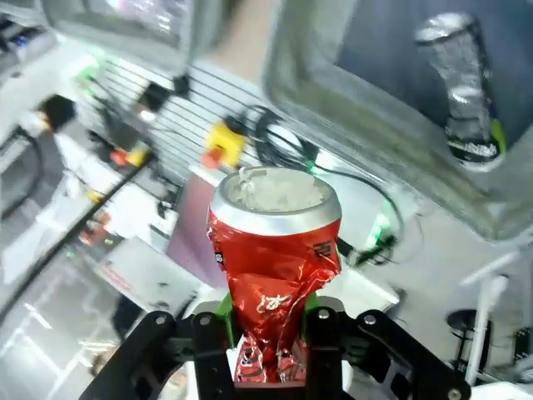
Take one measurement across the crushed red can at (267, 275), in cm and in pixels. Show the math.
Physical size ≈ 4.2 cm
Opposite edges: (226, 275), (336, 275)
Size in pixels = 336 - 226 = 110 px
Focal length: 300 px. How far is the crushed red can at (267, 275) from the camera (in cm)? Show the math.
Depth = focal length * physical size / size in pixels = 300 * 4.2 / 110 = 11.5 cm
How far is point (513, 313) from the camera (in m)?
1.297
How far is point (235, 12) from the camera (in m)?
0.287
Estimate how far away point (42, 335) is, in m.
2.394
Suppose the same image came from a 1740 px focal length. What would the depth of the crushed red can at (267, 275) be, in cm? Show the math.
Depth = focal length * physical size / size in pixels = 1740 * 4.2 / 110 = 66.4 cm
